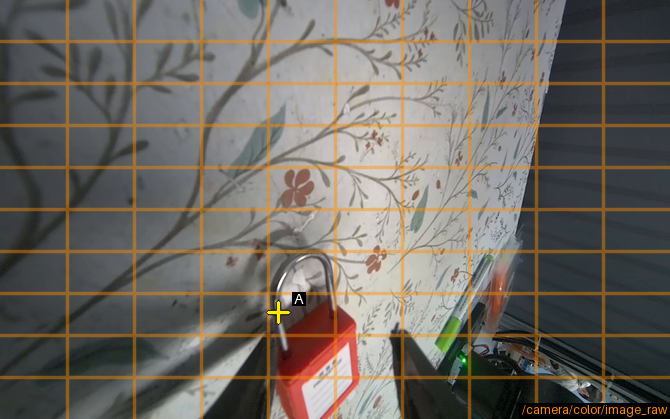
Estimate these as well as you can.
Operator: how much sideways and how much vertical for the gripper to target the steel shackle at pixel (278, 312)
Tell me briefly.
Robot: 2.2 centimeters left and 1.1 centimeters up.
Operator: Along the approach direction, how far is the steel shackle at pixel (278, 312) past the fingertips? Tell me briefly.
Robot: Still 0.6 centimeters.
